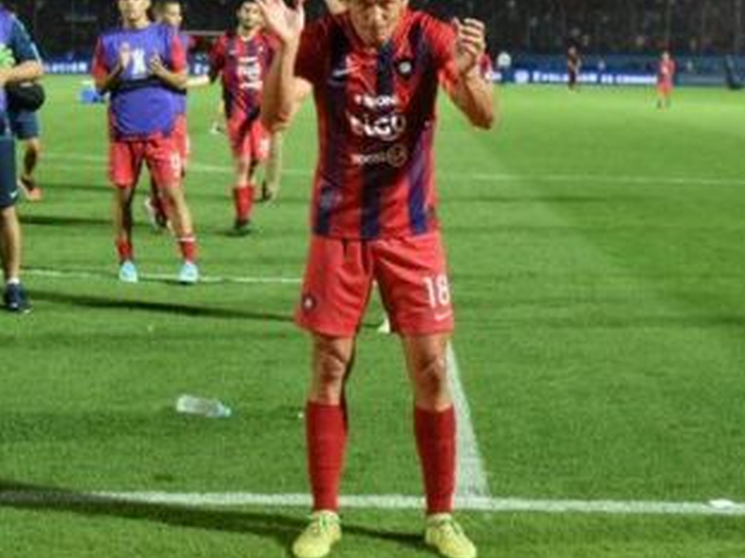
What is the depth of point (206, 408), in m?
6.60
